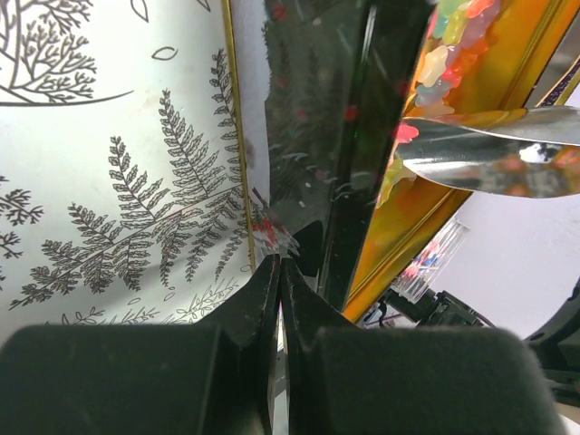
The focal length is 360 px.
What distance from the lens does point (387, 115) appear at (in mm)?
86

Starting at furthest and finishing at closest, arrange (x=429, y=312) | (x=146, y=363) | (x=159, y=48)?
(x=429, y=312), (x=159, y=48), (x=146, y=363)

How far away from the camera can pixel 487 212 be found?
749mm

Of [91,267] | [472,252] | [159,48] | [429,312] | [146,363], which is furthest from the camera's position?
[472,252]

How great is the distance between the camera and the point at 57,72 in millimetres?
73

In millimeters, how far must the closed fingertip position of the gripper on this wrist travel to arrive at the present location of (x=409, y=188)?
150

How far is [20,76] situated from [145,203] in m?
0.05

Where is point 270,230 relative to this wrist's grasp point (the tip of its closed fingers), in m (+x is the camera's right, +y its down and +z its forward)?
(-0.004, -0.014, 0.000)

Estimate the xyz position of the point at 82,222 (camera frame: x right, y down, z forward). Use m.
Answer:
(-0.055, 0.000, 0.097)

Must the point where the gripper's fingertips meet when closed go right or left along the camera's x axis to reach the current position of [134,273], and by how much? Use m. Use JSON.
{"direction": "left", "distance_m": 0.050}

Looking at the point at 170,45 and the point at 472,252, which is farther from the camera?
the point at 472,252

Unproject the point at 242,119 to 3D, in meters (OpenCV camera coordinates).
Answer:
(-0.013, -0.034, 0.118)

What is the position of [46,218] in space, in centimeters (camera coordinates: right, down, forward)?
(-6.0, 0.0, 8.9)

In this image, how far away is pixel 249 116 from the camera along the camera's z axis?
4.52 inches

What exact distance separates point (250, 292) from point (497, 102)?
20.8cm

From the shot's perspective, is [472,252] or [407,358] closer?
[407,358]

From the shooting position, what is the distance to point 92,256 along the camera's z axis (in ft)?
0.35

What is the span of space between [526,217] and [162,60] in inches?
31.83

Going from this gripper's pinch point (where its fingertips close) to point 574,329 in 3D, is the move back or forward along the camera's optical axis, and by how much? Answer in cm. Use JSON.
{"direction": "forward", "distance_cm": 2.2}

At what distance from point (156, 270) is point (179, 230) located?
18 millimetres

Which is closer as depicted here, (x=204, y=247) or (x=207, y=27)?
(x=207, y=27)

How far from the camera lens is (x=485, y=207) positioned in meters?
0.75

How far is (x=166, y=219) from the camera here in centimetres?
12.1

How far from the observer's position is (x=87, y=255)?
104mm

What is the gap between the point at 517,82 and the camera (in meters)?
0.21

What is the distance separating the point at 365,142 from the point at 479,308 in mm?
848

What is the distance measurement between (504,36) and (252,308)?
0.21m
